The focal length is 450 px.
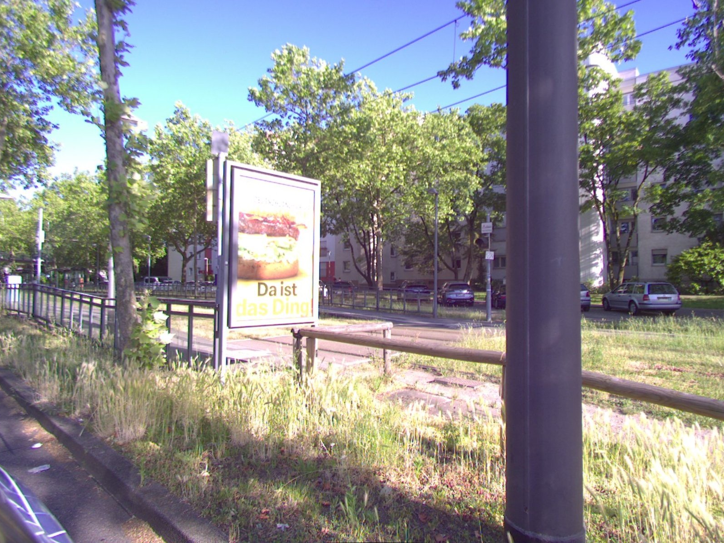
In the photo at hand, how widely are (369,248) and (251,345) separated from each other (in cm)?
3620

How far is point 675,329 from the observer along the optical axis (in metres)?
11.8

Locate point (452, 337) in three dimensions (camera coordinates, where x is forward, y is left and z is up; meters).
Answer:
(10.98, -2.22, -1.58)

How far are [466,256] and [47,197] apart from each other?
6309 centimetres

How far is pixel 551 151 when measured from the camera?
1907mm

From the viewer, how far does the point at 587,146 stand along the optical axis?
195cm

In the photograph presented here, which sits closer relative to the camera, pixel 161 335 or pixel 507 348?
pixel 161 335

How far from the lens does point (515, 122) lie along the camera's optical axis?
205cm

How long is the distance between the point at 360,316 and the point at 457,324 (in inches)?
155

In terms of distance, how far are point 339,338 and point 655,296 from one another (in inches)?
589

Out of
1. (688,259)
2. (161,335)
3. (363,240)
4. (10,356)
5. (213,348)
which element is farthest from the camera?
(363,240)

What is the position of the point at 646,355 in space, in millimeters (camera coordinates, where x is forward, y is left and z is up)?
(7977, -5137, -1471)

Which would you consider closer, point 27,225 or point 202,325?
point 202,325

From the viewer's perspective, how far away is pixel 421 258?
46683mm

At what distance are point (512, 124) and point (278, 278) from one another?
4.25 m

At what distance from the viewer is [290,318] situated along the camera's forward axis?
597cm

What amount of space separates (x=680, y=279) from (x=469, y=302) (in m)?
18.2

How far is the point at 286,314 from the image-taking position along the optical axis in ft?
19.4

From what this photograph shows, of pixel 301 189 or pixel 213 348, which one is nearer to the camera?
pixel 301 189

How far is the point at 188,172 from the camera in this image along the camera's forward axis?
2994cm

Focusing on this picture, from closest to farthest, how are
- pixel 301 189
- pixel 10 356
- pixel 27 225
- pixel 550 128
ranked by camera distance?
pixel 550 128, pixel 301 189, pixel 10 356, pixel 27 225

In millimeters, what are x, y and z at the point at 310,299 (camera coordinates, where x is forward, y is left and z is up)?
(6212, 706, -372)

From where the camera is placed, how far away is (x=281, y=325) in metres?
5.90
